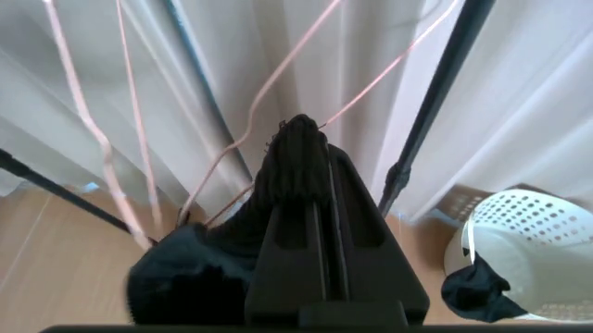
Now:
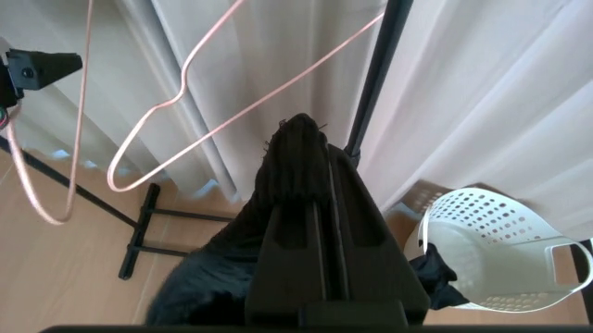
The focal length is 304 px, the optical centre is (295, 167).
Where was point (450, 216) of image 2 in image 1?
[491, 220]
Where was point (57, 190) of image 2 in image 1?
[92, 221]
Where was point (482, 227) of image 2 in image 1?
[526, 229]
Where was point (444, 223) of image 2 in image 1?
[484, 227]
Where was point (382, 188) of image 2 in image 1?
[415, 195]
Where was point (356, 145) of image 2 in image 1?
[407, 162]
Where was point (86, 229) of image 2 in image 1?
[121, 259]
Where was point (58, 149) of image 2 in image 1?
[89, 181]
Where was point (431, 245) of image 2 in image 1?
[476, 253]
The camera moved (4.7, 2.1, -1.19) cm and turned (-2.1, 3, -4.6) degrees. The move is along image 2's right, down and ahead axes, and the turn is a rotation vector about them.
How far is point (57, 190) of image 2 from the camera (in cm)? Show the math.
Same point in image 1: (92, 221)
Lens distortion: small
With the camera's turn undone = (92, 221) rotated by (2.1, -3, 4.6) degrees = (66, 194)
Parallax in x = 66 - 57 = 9 px, too small to triangulate
Depth by eye ~ 139.2 cm
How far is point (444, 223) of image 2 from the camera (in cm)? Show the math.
Same point in image 1: (484, 227)
Lens distortion: small
With the camera's turn undone = (484, 227) rotated by (2.1, -3, 4.6) degrees = (457, 228)
Parallax in x = 457 - 444 = 13 px
Pixels from centre = 457 - 295 = 162 px
Depth = (focal length * move right - pixels from centre * move ahead) / parallax = (304 * 4.7 - 162 * (-1.19)) / 13 = (1428.8 - (-192.78)) / 13 = 1621.58 / 13 = 124.7 cm
